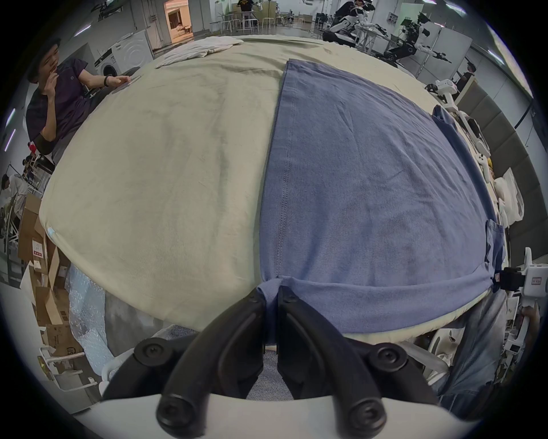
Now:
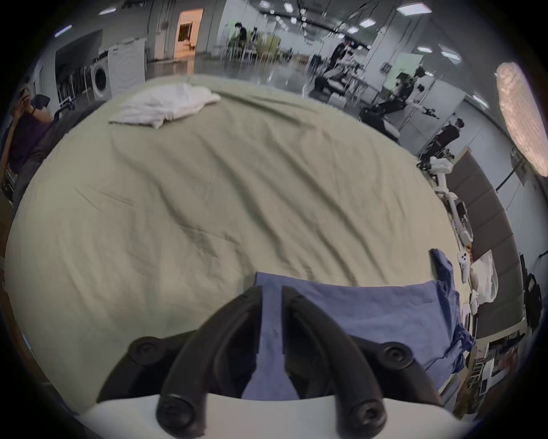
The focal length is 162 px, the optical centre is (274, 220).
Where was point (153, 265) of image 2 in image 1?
[224, 79]
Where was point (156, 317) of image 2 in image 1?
[225, 91]
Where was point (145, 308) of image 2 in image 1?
[217, 90]
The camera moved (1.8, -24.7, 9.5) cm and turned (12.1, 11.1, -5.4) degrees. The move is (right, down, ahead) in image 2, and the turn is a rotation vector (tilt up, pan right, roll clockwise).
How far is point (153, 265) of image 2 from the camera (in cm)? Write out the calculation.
Match in image 1: (224, 79)
Lens distortion: too large to triangulate
Estimated depth ≈ 13.1 cm
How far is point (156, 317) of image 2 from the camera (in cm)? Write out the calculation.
Match in image 1: (225, 91)
Lens distortion: too large to triangulate
Estimated depth ≈ 10.7 cm
